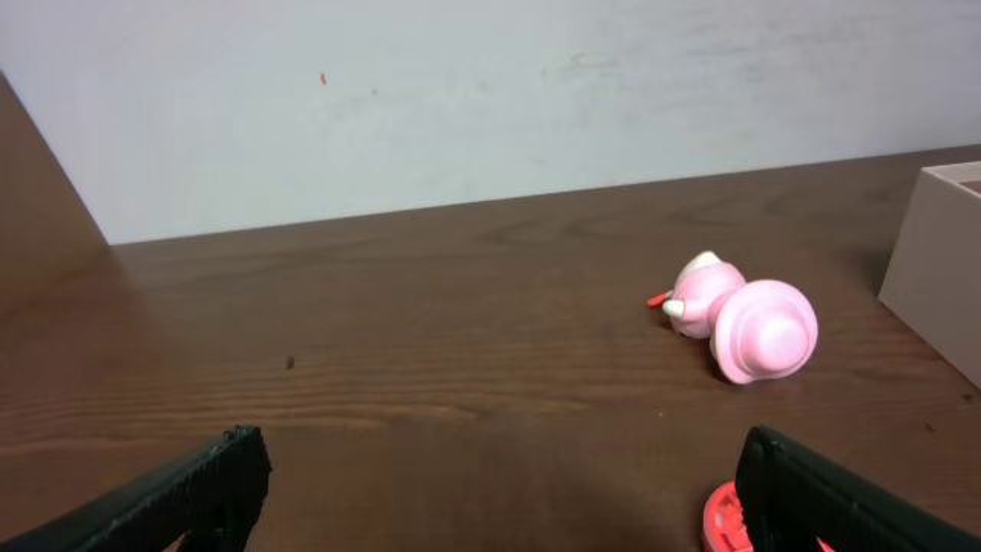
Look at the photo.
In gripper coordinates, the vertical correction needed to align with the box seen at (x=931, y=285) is 7.6 cm down.
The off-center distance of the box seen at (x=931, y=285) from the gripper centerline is 28.9 cm right.
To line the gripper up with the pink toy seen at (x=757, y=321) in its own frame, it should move 15.7 cm right and 8.0 cm down.
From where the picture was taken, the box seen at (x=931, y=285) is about 32.5 cm away.
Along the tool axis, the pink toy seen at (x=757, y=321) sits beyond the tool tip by 18.2 cm.
